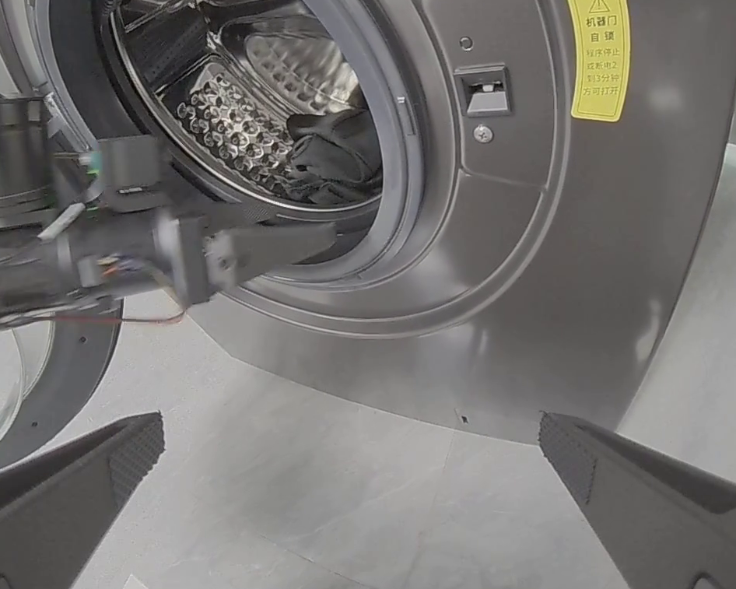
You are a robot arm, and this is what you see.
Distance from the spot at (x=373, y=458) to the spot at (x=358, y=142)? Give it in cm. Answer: 41.3 centimeters
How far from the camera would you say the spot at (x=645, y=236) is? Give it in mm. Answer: 172 millimeters, roughly.
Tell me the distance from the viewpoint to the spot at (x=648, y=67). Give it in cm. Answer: About 11.0 centimeters.
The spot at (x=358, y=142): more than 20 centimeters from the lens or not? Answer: yes
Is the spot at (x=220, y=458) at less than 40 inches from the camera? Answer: yes
